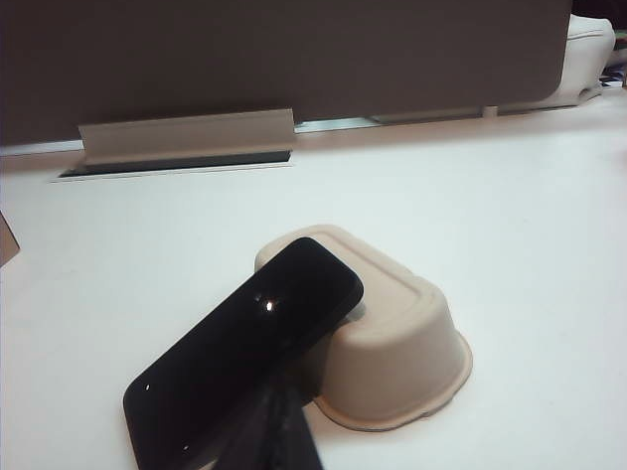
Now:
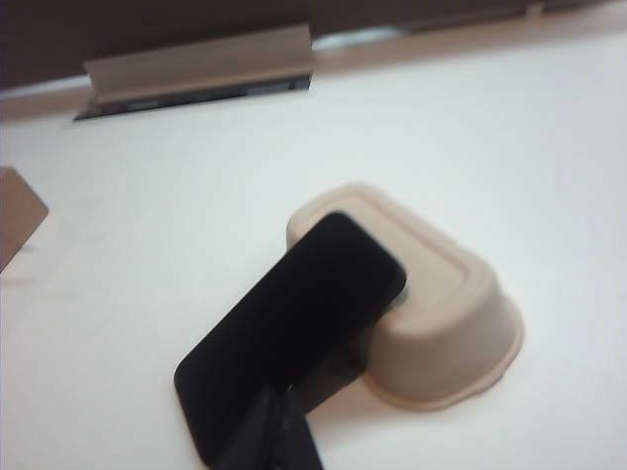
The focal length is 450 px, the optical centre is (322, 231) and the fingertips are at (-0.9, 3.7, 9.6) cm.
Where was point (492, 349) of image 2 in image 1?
[441, 371]
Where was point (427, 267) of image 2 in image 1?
[383, 291]
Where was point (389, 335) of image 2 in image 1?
[343, 345]
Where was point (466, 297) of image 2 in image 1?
[418, 313]
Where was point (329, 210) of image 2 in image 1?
[297, 238]
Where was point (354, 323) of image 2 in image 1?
[311, 331]
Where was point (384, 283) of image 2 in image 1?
[343, 292]
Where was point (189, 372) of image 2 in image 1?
[141, 390]
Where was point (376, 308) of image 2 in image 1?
[334, 316]
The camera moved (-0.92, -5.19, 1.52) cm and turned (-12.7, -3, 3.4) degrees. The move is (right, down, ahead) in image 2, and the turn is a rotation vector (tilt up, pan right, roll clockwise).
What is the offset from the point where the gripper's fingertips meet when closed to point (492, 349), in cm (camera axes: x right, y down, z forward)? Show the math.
Same point in image 1: (441, 371)
Lens distortion: small
Without the rotation = (441, 371) rotated by (12.7, 3, -3.4) degrees = (466, 261)
Parallax in y = 261 - 349 = -88 px
Pixels from centre = 261 - 231 = 30 px
Depth = (focal length × move down - pixels from centre × move ahead) / parallax = (450 × (-5.19) - 30 × 1.52) / (-88) = (-2335.5 - 45.6) / (-88) = -2381.1 / (-88) = 27.1 cm
Right of the camera = (x - centre x) × depth / focal length = (492 - 322) × 27.1 / 450 = 10.2 cm
Down from the camera = (y - centre y) × depth / focal length = (349 - 231) × 27.1 / 450 = 7.1 cm
Offset = (right, down, depth) - fingertips = (10.2, 7.1, 27.1) - (-0.9, 3.7, 9.6) = (11.1, 3.4, 17.5) cm
Between the fingers? no
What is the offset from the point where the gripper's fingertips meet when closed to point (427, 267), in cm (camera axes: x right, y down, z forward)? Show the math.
Same point in image 1: (383, 291)
Lens distortion: small
Without the rotation = (383, 291) rotated by (12.7, 3, -3.4) degrees = (407, 186)
Parallax in y = 186 - 267 = -81 px
Pixels from centre = 186 - 231 = -45 px
Depth = (focal length × move down - pixels from centre × move ahead) / parallax = (450 × (-5.19) - (-45) × 1.52) / (-81) = (-2335.5 - (-68.4)) / (-81) = -2267.1 / (-81) = 28.0 cm
Right of the camera = (x - centre x) × depth / focal length = (427 - 322) × 28.0 / 450 = 6.5 cm
Down from the camera = (y - centre y) × depth / focal length = (267 - 231) × 28.0 / 450 = 2.2 cm
Offset = (right, down, depth) - fingertips = (6.5, 2.2, 28.0) - (-0.9, 3.7, 9.6) = (7.4, -1.5, 18.4) cm
Between the fingers? no
